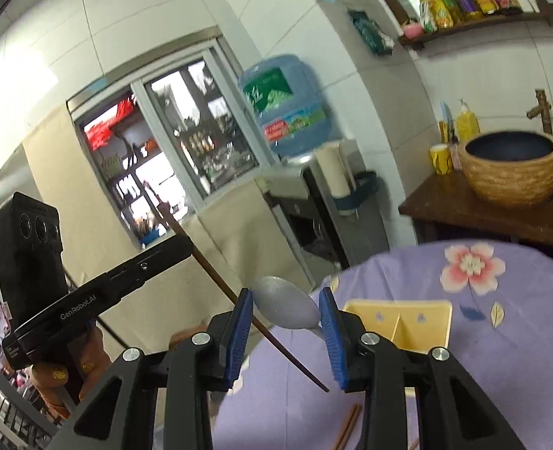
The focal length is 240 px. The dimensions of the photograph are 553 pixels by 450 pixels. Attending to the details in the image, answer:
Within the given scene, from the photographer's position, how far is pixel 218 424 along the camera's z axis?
0.350 m

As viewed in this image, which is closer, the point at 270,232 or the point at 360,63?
the point at 360,63

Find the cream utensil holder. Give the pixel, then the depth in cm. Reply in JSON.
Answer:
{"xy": [399, 327], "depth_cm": 26.8}

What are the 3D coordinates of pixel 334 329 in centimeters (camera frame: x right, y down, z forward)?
(2.2, 4.0, 8.5)

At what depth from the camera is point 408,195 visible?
2.638ft

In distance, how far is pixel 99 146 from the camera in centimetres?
88.4

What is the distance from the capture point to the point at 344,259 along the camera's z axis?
3.066 feet

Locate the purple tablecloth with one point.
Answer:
[522, 340]

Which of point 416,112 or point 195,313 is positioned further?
point 195,313

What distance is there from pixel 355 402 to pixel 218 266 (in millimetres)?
873

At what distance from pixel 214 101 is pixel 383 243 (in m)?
1.067

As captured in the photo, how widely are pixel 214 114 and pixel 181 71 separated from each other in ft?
0.971

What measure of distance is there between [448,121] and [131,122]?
146.1 centimetres

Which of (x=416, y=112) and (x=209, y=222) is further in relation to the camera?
(x=209, y=222)

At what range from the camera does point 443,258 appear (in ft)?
1.474

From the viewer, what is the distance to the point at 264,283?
0.125 metres

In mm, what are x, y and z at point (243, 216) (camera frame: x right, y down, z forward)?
(-152, -38, 1087)

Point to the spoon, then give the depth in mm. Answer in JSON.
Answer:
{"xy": [288, 309], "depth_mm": 120}

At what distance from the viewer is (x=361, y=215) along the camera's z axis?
36.58 inches

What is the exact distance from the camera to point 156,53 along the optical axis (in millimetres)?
791
